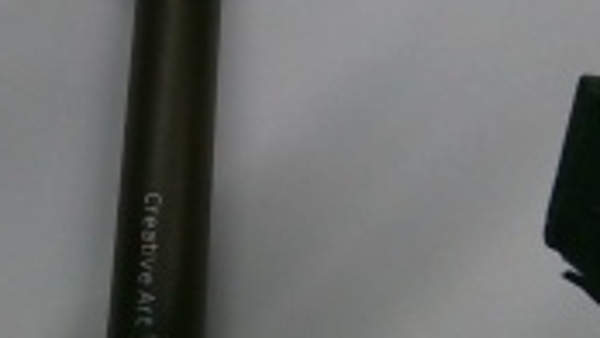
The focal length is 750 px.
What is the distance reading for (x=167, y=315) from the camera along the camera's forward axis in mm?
138

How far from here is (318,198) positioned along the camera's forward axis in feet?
0.551

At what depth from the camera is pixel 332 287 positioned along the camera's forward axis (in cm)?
16.6

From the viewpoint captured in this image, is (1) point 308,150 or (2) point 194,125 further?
(1) point 308,150

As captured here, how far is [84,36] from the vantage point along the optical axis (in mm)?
167

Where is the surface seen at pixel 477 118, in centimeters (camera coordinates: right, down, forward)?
(3.7, -1.1, 17.5)

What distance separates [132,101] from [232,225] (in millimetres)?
35

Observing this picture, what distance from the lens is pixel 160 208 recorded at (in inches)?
5.59

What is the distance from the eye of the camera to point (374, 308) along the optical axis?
0.166 meters

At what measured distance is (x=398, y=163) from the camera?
0.563 ft

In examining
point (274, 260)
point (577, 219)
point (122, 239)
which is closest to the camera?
point (577, 219)

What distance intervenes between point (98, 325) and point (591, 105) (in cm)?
10.7

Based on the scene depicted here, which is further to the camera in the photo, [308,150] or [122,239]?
[308,150]

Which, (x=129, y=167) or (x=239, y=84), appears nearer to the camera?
(x=129, y=167)

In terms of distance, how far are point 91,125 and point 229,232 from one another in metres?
0.039

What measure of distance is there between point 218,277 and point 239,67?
1.84 inches

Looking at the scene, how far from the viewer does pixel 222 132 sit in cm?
16.7

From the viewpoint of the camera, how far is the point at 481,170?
0.569 ft

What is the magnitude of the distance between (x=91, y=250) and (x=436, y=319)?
73 millimetres

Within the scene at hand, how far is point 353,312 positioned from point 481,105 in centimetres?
5.3

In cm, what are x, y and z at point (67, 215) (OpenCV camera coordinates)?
(-5.1, 1.1, 16.0)

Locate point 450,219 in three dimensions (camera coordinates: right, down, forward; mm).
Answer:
(30, 10, 171)

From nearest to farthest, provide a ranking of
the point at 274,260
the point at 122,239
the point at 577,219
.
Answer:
the point at 577,219 → the point at 122,239 → the point at 274,260
